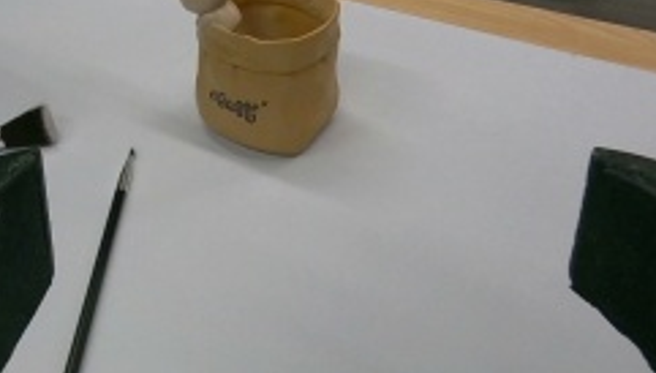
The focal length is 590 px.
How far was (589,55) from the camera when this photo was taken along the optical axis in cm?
45.2

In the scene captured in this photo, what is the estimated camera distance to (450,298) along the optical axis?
273 mm

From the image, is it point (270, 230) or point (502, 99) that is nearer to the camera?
point (270, 230)

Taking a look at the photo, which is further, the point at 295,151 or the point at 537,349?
the point at 295,151

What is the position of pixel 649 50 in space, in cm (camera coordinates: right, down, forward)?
(23.6, -10.2, 45.9)

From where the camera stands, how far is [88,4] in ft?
1.570

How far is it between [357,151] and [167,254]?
0.124 m

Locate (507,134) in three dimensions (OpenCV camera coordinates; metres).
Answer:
(0.103, -0.031, 0.356)

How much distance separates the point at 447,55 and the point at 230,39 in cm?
18.4

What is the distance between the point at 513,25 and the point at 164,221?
33.2 cm

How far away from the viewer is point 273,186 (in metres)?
0.322

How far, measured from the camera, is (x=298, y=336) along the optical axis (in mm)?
256

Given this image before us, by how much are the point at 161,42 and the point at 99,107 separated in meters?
0.086

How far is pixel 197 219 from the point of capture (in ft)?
0.993

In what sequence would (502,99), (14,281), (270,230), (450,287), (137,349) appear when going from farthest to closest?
1. (502,99)
2. (270,230)
3. (450,287)
4. (137,349)
5. (14,281)

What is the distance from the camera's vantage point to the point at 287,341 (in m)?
0.255

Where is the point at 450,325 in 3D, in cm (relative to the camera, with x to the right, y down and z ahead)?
(5.0, 5.8, 26.2)

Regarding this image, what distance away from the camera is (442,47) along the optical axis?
42.7 cm

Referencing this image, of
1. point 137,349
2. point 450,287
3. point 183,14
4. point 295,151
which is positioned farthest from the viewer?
point 183,14

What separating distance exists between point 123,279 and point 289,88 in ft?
0.412

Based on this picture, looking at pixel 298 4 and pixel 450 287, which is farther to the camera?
pixel 298 4

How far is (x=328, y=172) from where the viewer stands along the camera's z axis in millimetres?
329

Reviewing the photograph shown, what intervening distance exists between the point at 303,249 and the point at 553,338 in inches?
4.44
